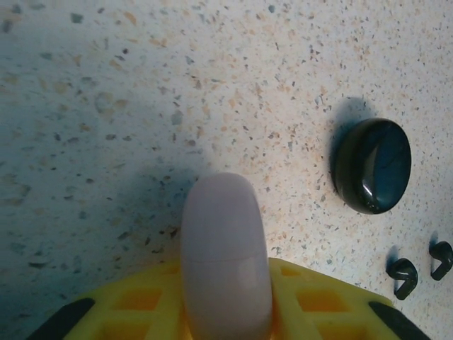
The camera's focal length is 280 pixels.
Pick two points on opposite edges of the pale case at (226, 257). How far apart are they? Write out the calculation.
Real size ≈ 2.0 cm
Edge pixels: (181, 261), (266, 254)
Size in the image = √((266 − 181)² + (261 − 254)²) = 85 px
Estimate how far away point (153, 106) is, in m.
0.089
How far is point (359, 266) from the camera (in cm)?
16.1
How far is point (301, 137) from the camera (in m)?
0.127
